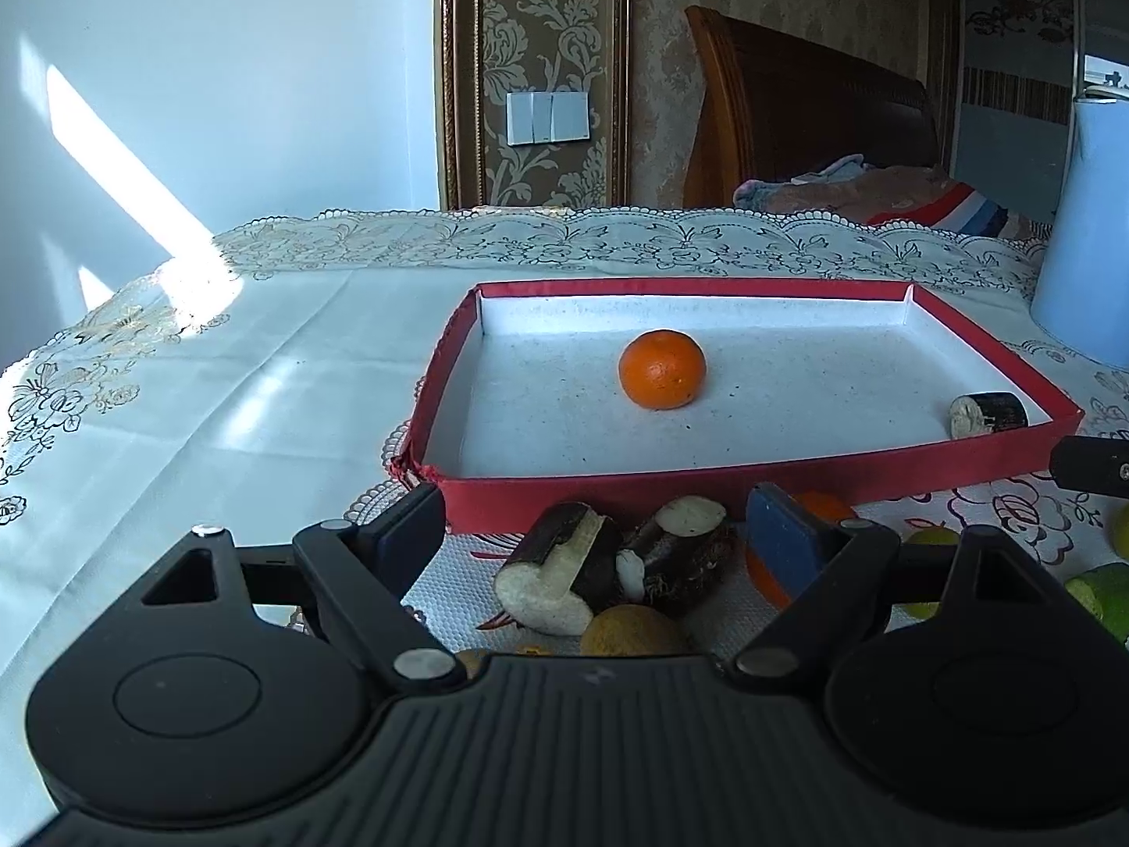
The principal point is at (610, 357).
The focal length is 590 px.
Prompt: pos of the tangerine relative to cam, x right, y down, z forward, in m
Response: 0.032, 0.009, 0.281

